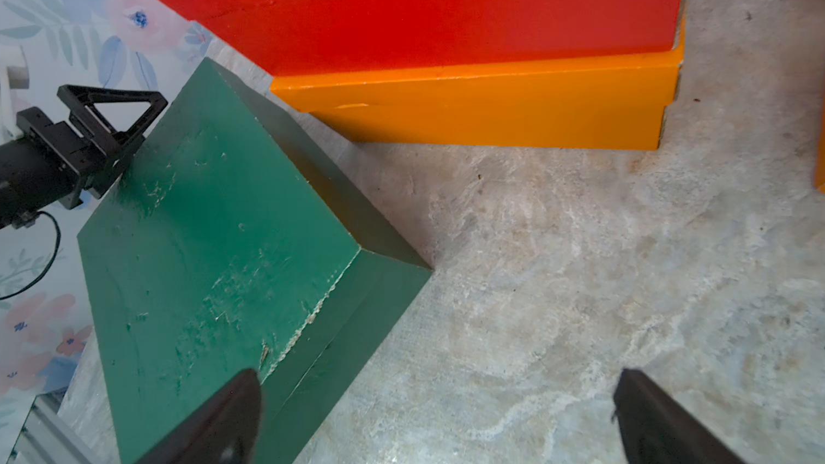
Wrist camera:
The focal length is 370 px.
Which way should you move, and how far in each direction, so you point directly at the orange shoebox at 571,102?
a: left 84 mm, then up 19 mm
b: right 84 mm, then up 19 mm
b

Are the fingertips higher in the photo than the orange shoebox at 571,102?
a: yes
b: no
b

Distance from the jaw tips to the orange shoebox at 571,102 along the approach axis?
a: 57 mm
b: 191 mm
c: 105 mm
b

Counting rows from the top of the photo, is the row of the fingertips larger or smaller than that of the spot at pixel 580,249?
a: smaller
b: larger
b

